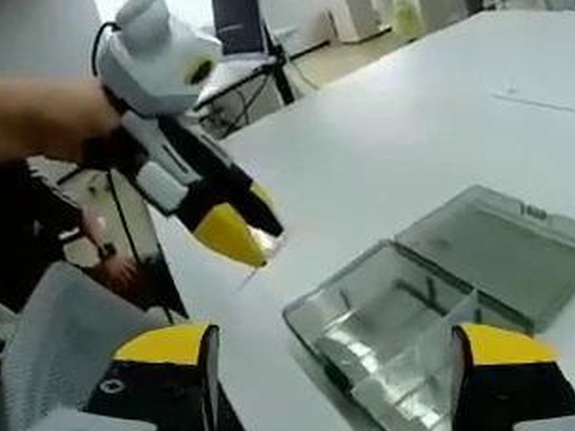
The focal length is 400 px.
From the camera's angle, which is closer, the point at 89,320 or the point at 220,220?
the point at 220,220

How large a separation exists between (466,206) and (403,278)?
0.324 ft

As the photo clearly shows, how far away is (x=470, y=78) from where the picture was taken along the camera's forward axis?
2.265 feet

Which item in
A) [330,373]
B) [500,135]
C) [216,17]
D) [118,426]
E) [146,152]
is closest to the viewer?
[118,426]

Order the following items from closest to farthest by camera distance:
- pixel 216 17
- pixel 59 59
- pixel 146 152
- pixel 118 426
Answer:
pixel 118 426 < pixel 146 152 < pixel 216 17 < pixel 59 59

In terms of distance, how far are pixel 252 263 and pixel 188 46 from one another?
14.8 centimetres

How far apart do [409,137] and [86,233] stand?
41.74 inches

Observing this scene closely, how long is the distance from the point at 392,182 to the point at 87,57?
4.47m

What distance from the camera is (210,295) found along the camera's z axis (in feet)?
1.49

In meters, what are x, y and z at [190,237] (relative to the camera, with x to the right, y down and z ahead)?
(-0.145, 0.035, 0.585)

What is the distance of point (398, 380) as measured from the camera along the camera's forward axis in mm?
252

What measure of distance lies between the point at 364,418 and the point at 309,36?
16.904 ft

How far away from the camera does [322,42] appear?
4.89 m

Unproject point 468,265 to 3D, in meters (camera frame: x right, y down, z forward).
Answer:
(0.152, 0.047, 0.314)

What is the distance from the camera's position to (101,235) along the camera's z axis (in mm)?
1185

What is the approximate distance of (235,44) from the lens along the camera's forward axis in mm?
1049

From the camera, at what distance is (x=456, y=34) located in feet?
3.23

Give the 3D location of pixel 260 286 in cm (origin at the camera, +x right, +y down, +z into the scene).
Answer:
(-3.1, 7.9, 43.9)

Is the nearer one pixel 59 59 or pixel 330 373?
pixel 330 373

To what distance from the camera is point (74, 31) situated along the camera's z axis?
371.1 centimetres

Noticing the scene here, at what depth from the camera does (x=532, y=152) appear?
1.412 feet

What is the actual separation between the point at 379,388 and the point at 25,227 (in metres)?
1.03
